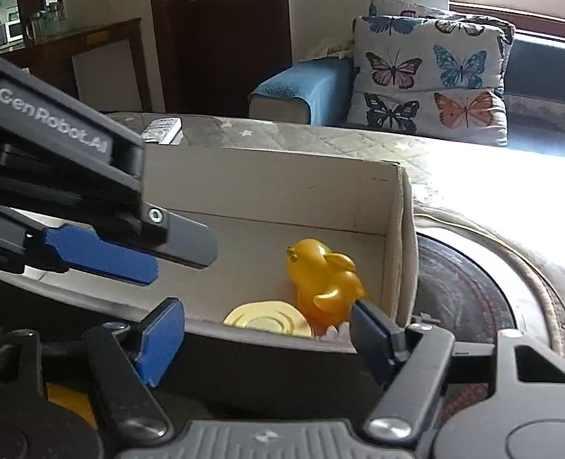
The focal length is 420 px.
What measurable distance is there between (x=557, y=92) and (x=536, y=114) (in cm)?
14.5

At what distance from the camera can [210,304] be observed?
0.952 feet

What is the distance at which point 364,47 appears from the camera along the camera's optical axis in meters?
1.502

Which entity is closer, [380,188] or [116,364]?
[116,364]

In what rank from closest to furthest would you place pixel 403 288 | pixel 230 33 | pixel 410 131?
pixel 403 288, pixel 410 131, pixel 230 33

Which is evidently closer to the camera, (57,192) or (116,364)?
(116,364)

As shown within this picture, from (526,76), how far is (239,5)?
1.566 m

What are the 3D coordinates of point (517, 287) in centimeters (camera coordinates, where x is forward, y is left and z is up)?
(29.1, -18.5, -4.7)

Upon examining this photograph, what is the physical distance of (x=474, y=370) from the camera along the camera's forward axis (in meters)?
0.085

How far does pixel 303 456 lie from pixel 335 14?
2.040 meters

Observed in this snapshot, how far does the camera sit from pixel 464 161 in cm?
47.8

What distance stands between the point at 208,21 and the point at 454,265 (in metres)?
2.368

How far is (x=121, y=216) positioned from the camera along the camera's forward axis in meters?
0.129

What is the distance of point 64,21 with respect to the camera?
2166mm

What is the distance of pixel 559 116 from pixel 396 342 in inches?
72.62

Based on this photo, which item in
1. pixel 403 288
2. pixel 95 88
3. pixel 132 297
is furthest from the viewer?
pixel 95 88

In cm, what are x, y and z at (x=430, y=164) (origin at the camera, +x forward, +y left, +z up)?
(47.3, -17.7, 7.6)

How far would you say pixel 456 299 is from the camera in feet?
0.946

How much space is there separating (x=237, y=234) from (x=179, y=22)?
2344 mm

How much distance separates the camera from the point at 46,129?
8.8 centimetres

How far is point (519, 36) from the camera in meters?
1.442

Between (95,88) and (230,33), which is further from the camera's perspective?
(95,88)

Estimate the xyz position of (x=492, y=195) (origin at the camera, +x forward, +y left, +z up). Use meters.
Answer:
(0.406, -0.225, 0.034)
